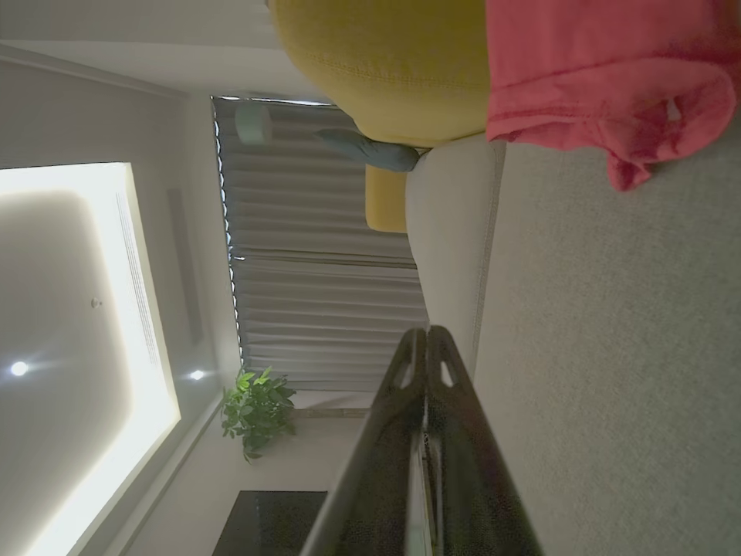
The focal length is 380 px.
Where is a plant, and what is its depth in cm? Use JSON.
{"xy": [255, 409], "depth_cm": 346.5}
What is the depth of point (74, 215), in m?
2.312
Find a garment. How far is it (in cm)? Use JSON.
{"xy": [607, 86], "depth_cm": 12.9}
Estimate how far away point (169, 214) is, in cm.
328.7
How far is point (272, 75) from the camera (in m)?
2.155
